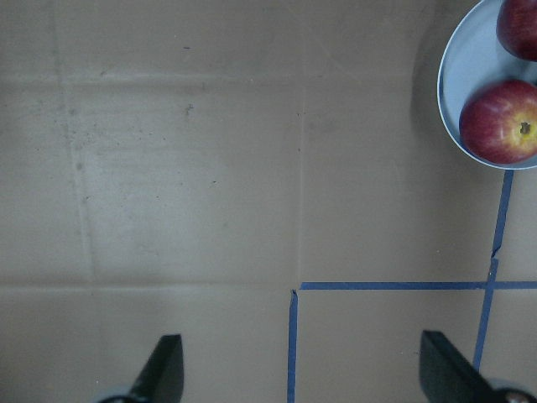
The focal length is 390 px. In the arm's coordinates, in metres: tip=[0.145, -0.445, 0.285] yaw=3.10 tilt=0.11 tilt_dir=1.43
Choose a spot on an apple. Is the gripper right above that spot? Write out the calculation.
Apple: pixel (498, 115)
Spot straight below the gripper: (284, 201)
Offset right in the picture ≈ 0.192 m
Offset up in the picture ≈ 0.090 m
Picture right, in the arm's axes = (cos(yaw), sin(yaw)) = (cos(3.10), sin(3.10)) = (-0.999, 0.042)
Picture up, in the arm's axes = (-sin(yaw), cos(yaw)) = (-0.042, -0.999)
Move = offset right * picture right + offset up * picture up = 0.192 * (-0.999, 0.042) + 0.090 * (-0.042, -0.999) = (-0.196, -0.082) m
New position = tip + move = (0.145, -0.445) + (-0.196, -0.082) = (-0.051, -0.527) m
Distance to move = sqrt((-0.196)^2 + (-0.082)^2) = 0.212 m
Lined up (within 0.02 m)? 0.212 >= 0.02, so no
